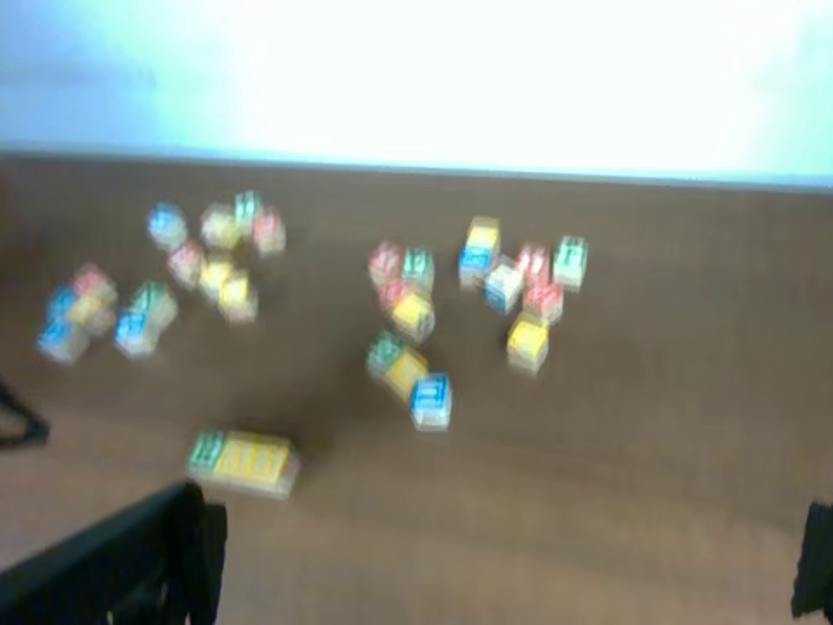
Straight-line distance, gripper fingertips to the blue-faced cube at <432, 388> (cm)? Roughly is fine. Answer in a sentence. The blue-faced cube at <432, 388> is located 42 cm from the end effector's fingertips.
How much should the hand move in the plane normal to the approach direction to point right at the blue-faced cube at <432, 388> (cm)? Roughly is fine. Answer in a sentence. To line the gripper up with the blue-faced cube at <432, 388> in its own frame, it should move 5 cm to the left and 20 cm down.
